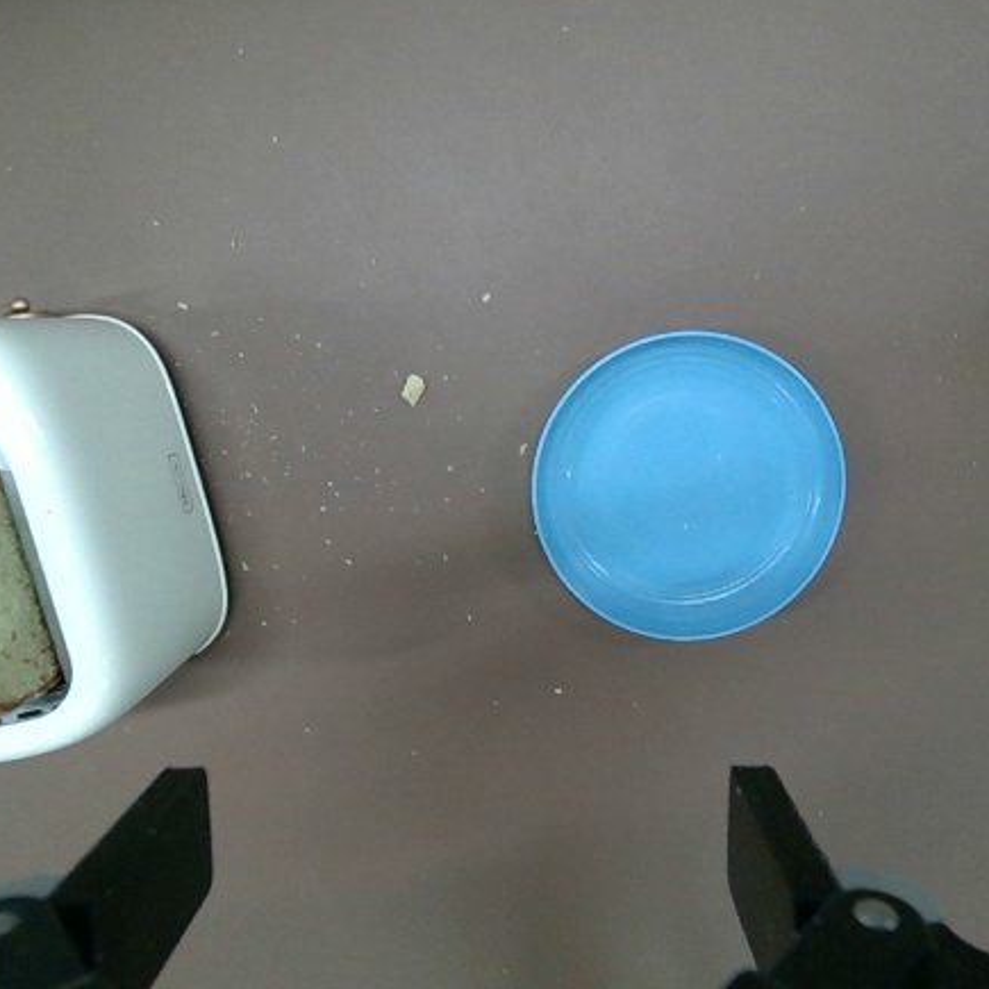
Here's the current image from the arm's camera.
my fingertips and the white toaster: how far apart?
0.363 m.
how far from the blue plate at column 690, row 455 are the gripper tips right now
0.427 m.
